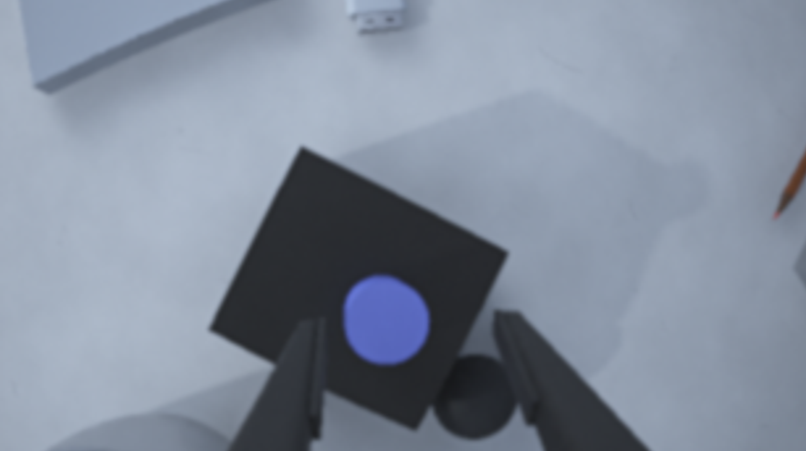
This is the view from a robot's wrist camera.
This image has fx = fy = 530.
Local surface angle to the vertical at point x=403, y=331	90 degrees
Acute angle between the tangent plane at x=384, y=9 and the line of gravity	83 degrees
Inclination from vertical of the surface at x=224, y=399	90 degrees
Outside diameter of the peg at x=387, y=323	2.6 centimetres
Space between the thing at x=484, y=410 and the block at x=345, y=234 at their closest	0.8 centimetres
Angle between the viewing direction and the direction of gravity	7 degrees
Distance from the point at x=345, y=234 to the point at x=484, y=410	9.5 centimetres
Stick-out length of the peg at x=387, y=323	2.5 centimetres
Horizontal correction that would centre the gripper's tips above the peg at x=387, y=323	0.8 centimetres
